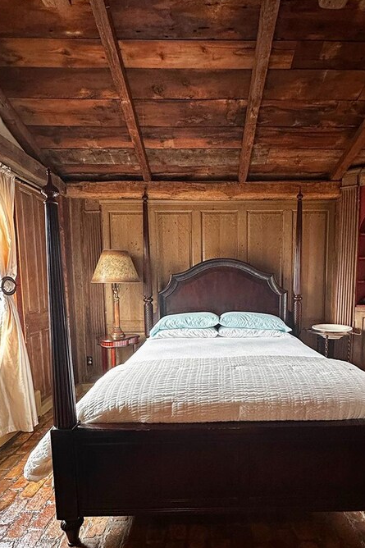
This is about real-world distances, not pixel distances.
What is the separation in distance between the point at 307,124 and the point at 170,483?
10.6 ft

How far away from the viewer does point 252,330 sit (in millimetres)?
3665

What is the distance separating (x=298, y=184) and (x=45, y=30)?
2.73m

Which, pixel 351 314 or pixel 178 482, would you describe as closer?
pixel 178 482

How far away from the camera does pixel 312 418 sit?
1721 millimetres

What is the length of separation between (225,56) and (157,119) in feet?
2.87

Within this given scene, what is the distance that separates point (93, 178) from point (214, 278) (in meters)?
1.78

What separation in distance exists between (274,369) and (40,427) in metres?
2.38

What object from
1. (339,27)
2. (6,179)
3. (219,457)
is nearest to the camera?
(219,457)

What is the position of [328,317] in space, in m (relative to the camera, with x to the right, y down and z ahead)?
(1.80, 0.55, 4.37)

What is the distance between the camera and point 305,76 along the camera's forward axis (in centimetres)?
306

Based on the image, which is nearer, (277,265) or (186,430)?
(186,430)

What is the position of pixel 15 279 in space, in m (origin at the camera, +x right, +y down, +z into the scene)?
(-1.43, 0.07, 3.32)

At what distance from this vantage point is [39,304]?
3.85m

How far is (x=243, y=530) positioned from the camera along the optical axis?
182 cm

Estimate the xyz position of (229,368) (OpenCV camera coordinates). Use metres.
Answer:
(0.28, 0.56, 2.09)

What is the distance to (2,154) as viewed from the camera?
315 cm

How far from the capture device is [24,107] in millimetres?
3461

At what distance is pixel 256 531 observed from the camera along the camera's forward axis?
1806 millimetres

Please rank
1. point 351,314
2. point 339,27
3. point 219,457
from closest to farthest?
1. point 219,457
2. point 339,27
3. point 351,314

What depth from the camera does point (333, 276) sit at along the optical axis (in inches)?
171

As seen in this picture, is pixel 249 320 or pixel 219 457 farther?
pixel 249 320

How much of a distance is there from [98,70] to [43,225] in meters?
1.68
